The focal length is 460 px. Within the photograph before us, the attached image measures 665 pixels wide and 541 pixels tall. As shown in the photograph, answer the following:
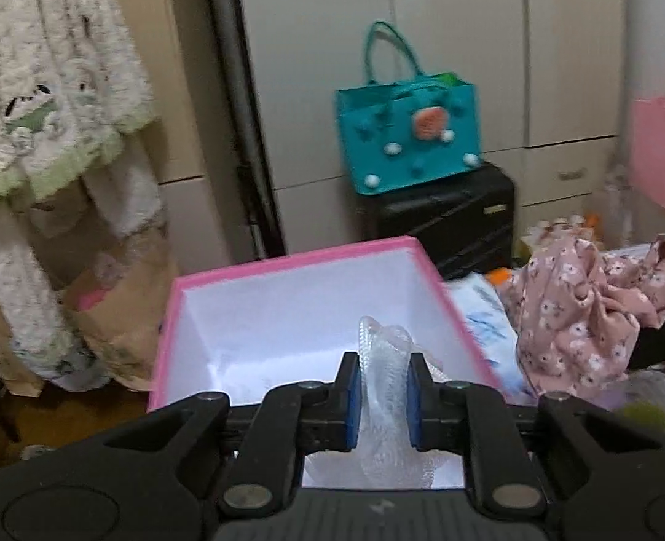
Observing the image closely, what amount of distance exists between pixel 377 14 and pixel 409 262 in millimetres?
775

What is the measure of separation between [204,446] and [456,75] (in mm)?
1075

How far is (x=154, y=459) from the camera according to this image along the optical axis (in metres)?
0.069

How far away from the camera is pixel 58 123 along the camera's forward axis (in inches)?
27.32

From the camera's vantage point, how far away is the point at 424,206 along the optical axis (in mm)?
945

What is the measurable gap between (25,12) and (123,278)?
1.992 feet

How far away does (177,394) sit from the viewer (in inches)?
12.03

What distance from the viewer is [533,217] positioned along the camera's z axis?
129.0 centimetres

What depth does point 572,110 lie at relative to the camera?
3.624ft

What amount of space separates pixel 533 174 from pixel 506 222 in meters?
0.311

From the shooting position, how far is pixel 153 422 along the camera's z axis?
0.088m

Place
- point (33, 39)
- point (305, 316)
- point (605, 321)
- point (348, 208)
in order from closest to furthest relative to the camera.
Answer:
point (605, 321), point (305, 316), point (33, 39), point (348, 208)

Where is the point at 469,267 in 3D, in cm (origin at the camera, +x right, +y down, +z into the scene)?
(31.9, -0.6, 104.2)

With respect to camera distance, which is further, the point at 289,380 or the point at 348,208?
the point at 348,208

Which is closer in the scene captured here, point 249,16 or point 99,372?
point 249,16

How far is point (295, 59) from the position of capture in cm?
94.5

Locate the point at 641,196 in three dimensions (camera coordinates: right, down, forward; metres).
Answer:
(0.869, -0.207, 1.079)

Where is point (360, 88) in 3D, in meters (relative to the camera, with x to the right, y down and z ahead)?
(0.056, -0.401, 0.959)

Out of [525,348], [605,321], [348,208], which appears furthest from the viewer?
[348,208]

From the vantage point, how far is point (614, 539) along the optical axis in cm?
4.5

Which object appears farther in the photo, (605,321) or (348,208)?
(348,208)

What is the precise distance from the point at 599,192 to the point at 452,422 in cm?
139.7

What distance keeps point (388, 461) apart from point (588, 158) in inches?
53.45
